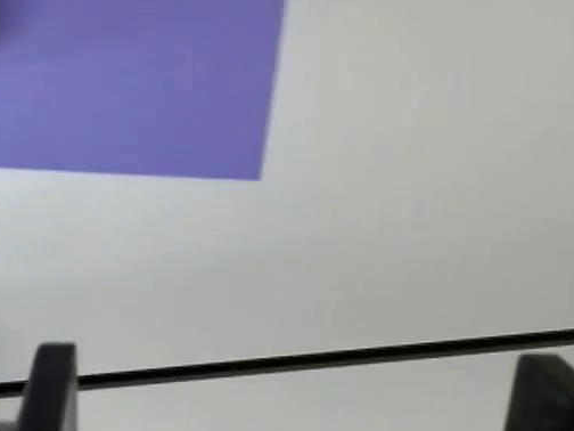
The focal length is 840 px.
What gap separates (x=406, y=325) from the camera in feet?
2.494

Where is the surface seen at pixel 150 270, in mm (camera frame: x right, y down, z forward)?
(-113, 46, 690)

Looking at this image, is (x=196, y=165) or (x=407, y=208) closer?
(x=196, y=165)

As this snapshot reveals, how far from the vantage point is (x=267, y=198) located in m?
0.671

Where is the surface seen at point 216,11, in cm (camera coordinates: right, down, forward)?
(-4.9, -13.9, 58.7)

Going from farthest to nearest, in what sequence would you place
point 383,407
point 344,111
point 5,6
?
point 383,407 > point 344,111 > point 5,6

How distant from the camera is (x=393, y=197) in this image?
0.690m

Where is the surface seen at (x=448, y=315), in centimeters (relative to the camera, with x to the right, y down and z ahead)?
(13.8, 8.9, 76.3)

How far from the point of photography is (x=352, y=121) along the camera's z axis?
25.50 inches

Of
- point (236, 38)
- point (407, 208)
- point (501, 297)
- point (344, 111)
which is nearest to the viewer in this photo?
point (236, 38)

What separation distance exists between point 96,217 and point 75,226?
19mm

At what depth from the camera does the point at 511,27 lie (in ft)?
2.077

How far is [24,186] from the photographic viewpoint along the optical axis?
0.630 meters

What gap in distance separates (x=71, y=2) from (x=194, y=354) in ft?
1.075

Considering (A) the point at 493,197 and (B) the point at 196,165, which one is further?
(A) the point at 493,197

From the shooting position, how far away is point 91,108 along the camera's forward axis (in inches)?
23.89

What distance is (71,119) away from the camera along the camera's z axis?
60.7 centimetres

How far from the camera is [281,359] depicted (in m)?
0.767

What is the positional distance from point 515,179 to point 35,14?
38.8cm

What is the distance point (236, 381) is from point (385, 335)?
14.0cm

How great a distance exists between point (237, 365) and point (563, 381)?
627 mm

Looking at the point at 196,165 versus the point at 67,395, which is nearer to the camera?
the point at 67,395

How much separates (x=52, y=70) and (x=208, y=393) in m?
0.340
